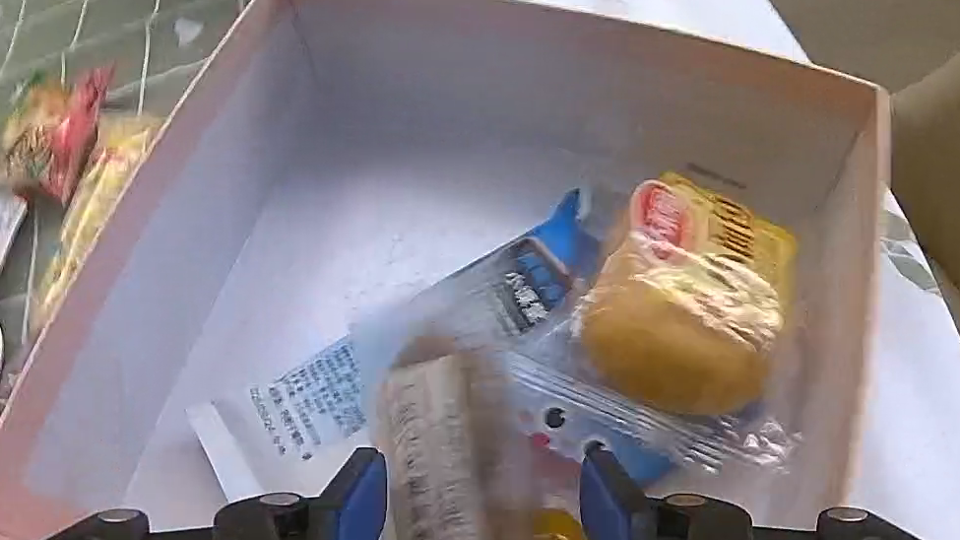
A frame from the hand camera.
- Of the small red snack packet at x=46, y=135 and the yellow bread packet at x=686, y=308, how many sit further left in the photo than the yellow bread packet at x=686, y=308: none or one?
- one
- Pushing the yellow bread packet at x=686, y=308 leftward: does that bring it nearer the image centre?
- yes
- With depth measured from the camera, does `depth(the yellow bread packet at x=686, y=308) > depth(the small red snack packet at x=46, y=135)` hold?
- no
- If the true camera distance of the small red snack packet at x=46, y=135 were mistakenly recorded as the distance of the yellow bread packet at x=686, y=308, would the recorded value for the yellow bread packet at x=686, y=308 be too high or too low?
- too high
- Is a rightward sweep from the image centre the one that risks meeting the small red snack packet at x=46, y=135?
- no
